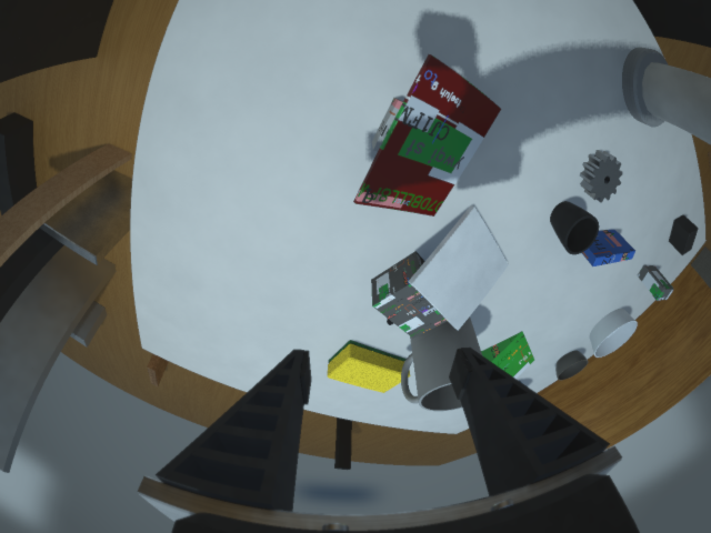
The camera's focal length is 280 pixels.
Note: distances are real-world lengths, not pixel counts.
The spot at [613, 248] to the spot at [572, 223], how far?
about 9.9 centimetres
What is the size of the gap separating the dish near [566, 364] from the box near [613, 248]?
about 28.6 centimetres
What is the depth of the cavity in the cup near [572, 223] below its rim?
about 3.4 centimetres
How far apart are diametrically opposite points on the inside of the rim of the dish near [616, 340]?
about 10.7 centimetres
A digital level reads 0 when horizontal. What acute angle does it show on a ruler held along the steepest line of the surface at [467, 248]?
about 29°
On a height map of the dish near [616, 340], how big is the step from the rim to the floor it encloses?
about 3.3 centimetres
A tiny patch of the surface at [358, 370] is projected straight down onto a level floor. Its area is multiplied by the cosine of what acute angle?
about 0°
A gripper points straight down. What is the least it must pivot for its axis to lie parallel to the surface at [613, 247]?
about 0°
